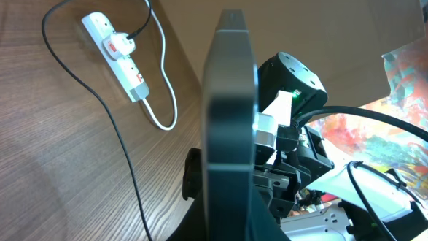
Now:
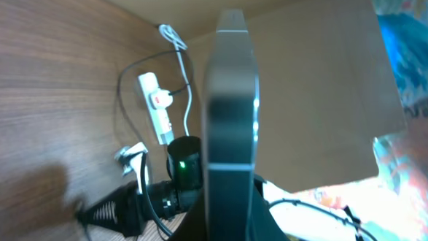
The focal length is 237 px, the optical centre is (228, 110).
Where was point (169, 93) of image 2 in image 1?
[128, 37]
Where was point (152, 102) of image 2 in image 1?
[108, 52]
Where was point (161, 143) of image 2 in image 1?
[133, 100]
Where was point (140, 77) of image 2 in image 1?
[83, 19]
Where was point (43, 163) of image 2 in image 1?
out of view
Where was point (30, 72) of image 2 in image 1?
out of view
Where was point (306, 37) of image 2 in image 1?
out of view
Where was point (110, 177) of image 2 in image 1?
[65, 157]
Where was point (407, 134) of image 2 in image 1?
[414, 43]
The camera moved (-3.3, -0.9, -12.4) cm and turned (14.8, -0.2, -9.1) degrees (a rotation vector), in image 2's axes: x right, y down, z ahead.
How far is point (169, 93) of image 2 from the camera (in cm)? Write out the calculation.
Same point in image 1: (128, 37)
Lens distortion: small
Without the rotation = (128, 37) rotated by (-14.8, 0.2, 9.1) degrees = (141, 86)
Shift in x = 141 - 169 = -28 px
Pixels from centre = 141 - 228 = -87 px
Depth = (focal length * move right - pixels from centre * move ahead) / shift = (237 * (-3.3) - (-87) * (-12.4)) / (-28) = (-782.1 - 1078.8) / (-28) = -1860.9 / (-28) = 66.5 cm
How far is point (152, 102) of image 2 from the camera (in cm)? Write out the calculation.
Same point in image 1: (108, 52)
Lens distortion: small
Without the rotation = (108, 52) rotated by (-14.8, 0.2, 9.1) degrees = (119, 97)
Shift in x = 119 - 152 = -33 px
Pixels from centre = 119 - 228 = -109 px
Depth = (focal length * move right - pixels from centre * move ahead) / shift = (237 * (-3.3) - (-109) * (-12.4)) / (-33) = (-782.1 - 1351.6) / (-33) = -2133.7 / (-33) = 64.7 cm
